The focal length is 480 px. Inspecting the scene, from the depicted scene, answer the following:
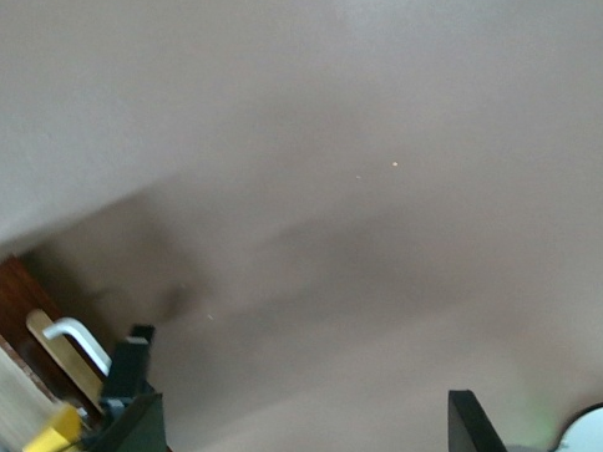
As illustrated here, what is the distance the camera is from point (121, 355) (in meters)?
0.499

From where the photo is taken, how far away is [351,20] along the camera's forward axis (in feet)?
1.656

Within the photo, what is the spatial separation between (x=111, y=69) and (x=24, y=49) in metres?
0.095

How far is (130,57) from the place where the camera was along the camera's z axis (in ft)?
1.766

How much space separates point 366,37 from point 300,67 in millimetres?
78

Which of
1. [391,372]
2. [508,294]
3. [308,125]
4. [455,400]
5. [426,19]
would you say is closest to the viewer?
[455,400]

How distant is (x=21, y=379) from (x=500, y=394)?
60.5 centimetres

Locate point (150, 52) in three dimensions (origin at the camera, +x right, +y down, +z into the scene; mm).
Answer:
(-164, -188, 535)

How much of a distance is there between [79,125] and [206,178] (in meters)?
0.154

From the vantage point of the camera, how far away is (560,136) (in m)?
0.527

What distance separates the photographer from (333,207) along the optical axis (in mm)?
582

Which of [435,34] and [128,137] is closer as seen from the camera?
[435,34]

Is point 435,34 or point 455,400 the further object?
point 435,34

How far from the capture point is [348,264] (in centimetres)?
60.9

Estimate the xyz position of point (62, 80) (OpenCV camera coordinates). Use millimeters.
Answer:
(-264, -162, 554)

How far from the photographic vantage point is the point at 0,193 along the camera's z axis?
61.2 centimetres

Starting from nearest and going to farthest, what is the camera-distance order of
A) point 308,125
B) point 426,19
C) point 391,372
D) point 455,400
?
1. point 455,400
2. point 426,19
3. point 308,125
4. point 391,372

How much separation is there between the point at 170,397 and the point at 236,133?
1.318ft

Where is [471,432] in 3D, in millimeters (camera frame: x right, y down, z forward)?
(43, 53, 120)

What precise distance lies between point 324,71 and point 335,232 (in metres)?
0.190

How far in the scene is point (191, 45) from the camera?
0.528m

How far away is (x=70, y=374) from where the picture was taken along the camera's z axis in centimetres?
50.2

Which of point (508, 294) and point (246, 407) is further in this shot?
point (246, 407)
